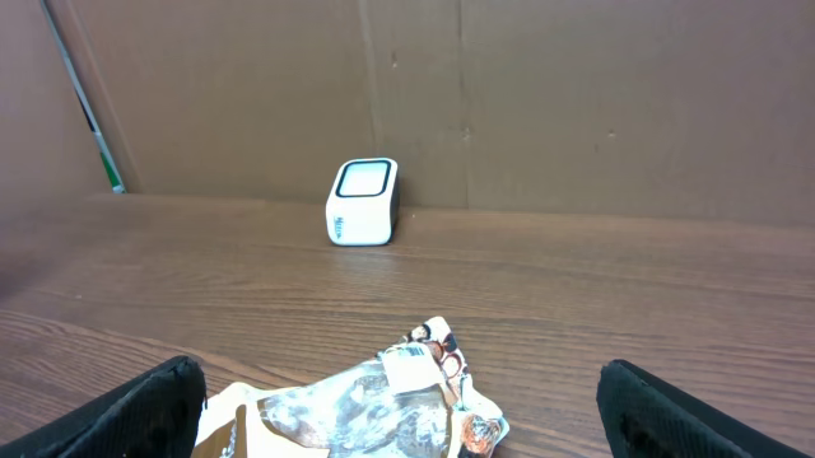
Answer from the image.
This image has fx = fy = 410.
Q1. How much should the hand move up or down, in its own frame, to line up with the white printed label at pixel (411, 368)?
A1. 15.3 centimeters down

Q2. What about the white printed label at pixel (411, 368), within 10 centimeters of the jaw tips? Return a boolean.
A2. false

